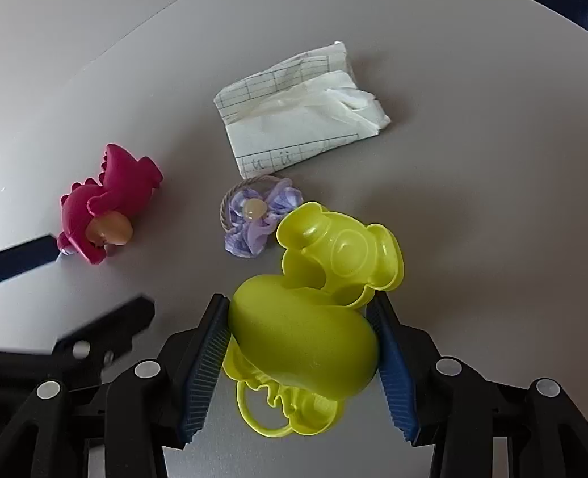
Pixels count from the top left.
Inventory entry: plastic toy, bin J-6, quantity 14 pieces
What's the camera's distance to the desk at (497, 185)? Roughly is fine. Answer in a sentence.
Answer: It's about 14 centimetres away.
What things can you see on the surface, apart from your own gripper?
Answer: A yellow-green plastic item, a pink toy, a lilac flower hair tie and crumpled paper
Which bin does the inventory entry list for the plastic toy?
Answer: J-6
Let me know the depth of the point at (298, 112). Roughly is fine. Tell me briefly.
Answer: Maybe 16 centimetres.
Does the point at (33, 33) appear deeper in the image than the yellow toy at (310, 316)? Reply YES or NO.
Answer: YES
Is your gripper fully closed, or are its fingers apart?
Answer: Fingers apart, around the yellow-green item
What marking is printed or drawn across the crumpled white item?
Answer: Thin grid-like lines
